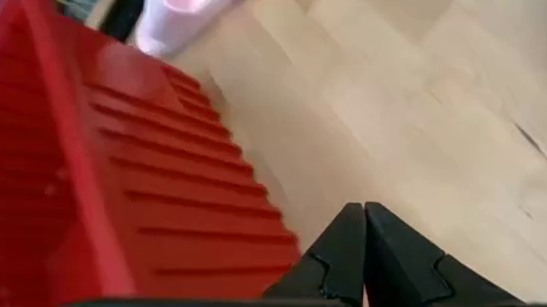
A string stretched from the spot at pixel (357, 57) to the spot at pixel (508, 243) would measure 21.0 centimetres.
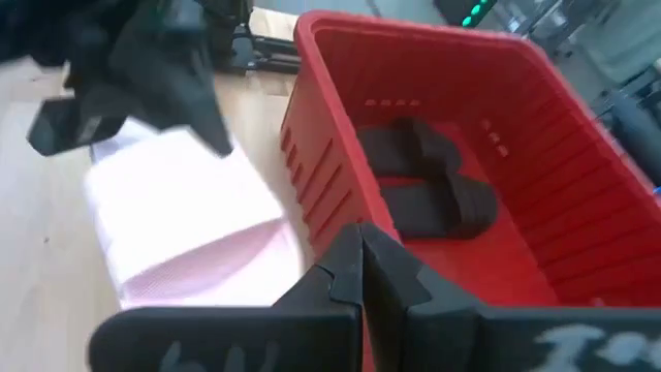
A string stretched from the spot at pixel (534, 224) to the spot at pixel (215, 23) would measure 64.3 centimetres.
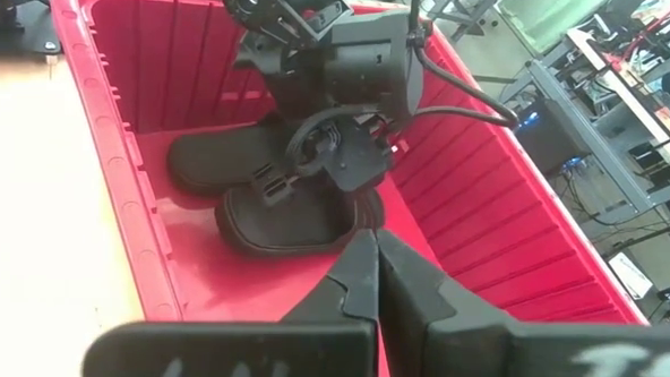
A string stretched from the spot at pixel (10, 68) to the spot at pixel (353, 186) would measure 43.7 centimetres.
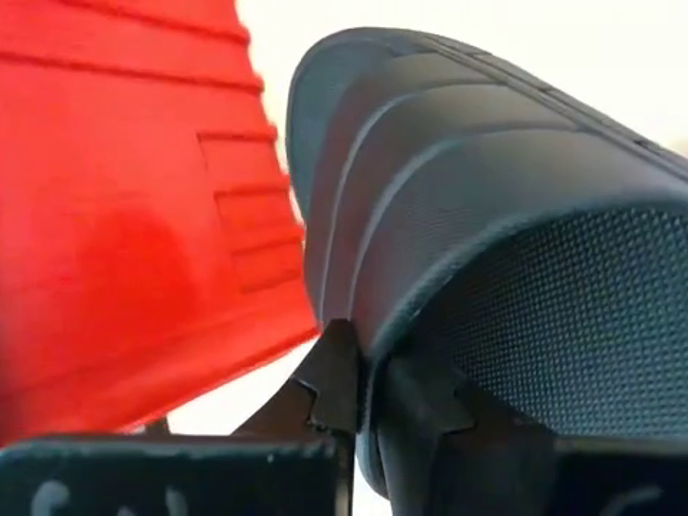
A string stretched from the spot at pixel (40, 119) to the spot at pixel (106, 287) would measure 7.0 centimetres.
